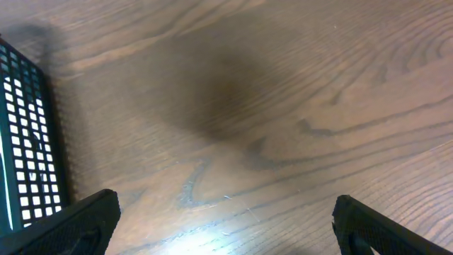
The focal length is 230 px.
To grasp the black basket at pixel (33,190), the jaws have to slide left.
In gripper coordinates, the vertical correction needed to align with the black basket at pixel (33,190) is 8.0 centimeters down.
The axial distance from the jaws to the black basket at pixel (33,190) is 10.5 centimeters.
